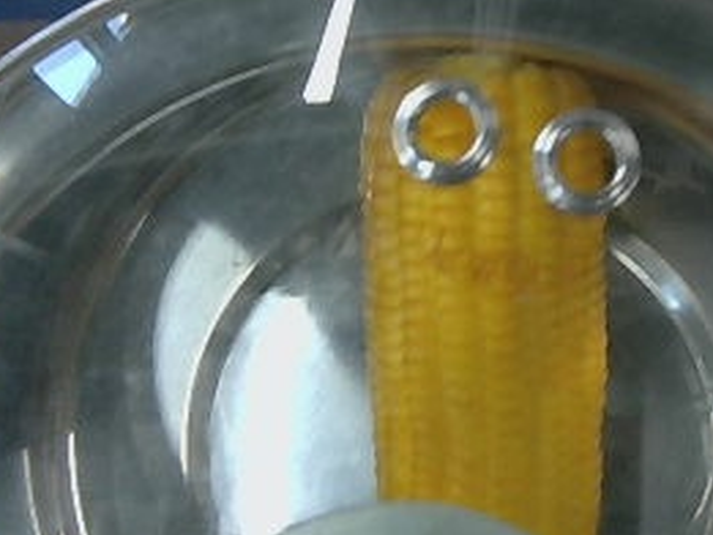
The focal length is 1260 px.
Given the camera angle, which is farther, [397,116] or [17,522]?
[17,522]

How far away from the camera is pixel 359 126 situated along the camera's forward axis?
251mm

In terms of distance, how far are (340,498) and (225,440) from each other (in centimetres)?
3.1

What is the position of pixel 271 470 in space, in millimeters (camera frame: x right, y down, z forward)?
(-20, 49, 314)

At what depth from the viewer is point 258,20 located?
207 millimetres

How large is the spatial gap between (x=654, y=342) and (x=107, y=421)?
127 mm

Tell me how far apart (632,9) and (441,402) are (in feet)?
0.304

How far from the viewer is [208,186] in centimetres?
26.4

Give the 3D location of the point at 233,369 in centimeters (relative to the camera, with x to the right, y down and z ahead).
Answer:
(-2.9, 2.4, 30.8)

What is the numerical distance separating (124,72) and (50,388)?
0.094 m

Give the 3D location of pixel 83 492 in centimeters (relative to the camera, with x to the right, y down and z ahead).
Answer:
(-6.0, 5.0, 29.5)

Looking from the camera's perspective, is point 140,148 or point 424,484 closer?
point 140,148

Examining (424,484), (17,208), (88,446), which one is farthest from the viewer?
(88,446)

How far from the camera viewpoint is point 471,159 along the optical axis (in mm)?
242

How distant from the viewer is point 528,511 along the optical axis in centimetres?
25.8

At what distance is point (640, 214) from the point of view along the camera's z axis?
0.278 metres

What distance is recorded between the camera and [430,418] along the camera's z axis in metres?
0.258

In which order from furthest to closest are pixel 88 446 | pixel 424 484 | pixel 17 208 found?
pixel 88 446, pixel 424 484, pixel 17 208

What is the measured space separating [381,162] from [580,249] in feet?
0.142

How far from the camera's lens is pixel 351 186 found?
0.907ft

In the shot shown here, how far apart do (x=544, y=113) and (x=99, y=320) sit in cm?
10.9

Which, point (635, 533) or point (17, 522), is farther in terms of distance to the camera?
point (635, 533)

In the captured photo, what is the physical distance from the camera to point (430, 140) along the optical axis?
244 mm
